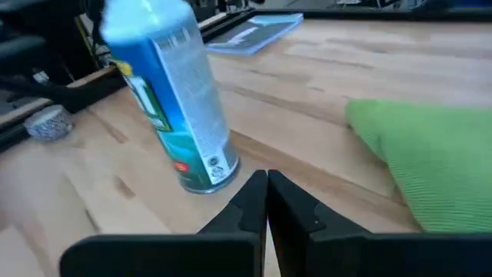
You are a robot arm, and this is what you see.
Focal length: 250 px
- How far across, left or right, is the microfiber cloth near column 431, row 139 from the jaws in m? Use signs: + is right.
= +0.137
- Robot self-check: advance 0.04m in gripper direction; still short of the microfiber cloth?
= yes
